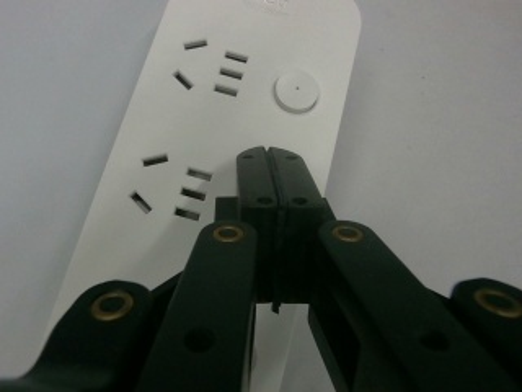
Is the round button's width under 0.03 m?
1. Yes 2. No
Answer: 1
